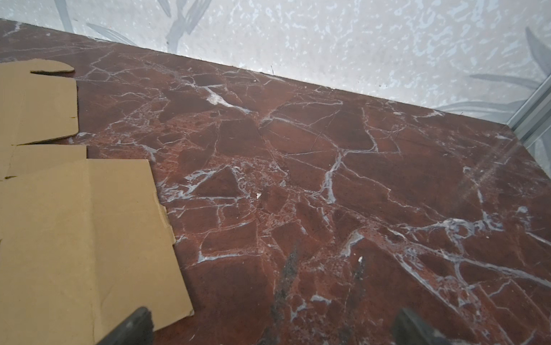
Is the paper box at (46, 224) nearer the camera than the spot at (505, 100), or is it the reverse? paper box at (46, 224)
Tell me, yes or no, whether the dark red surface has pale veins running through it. Yes, pale veins run across the dark red surface.
distance camera the spot at (288, 145)
(Unit: centimeters) Leave out the unit. 28.5
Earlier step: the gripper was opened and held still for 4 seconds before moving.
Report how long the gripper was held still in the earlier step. 4 seconds
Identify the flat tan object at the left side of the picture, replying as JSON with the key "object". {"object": "piece of cardboard"}
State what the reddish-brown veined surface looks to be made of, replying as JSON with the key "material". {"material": "marble or a marble-patterned material"}
